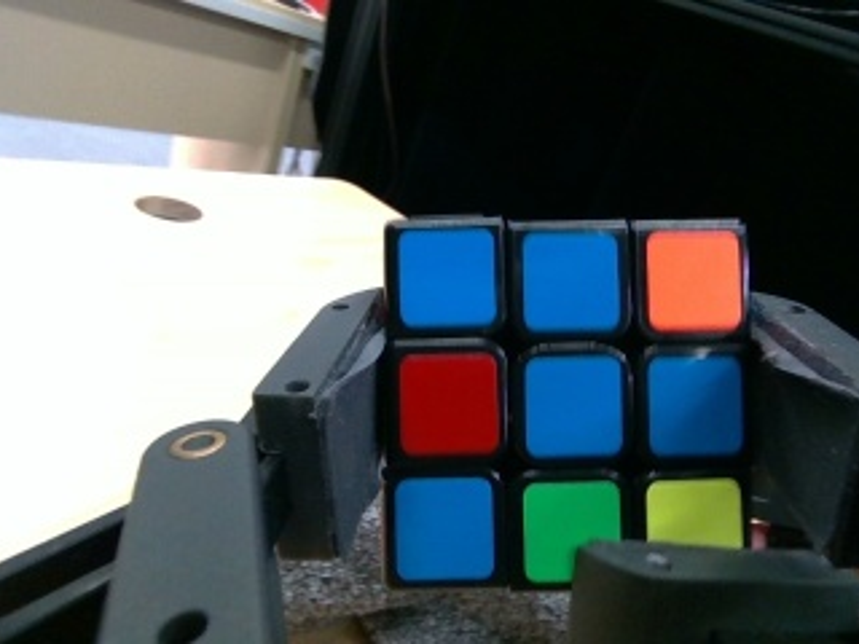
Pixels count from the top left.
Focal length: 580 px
the colour cube near (567, 352) aperture needed ... 5.8 centimeters
estimated depth of the colour cube near (567, 352) ... 9.5 centimeters
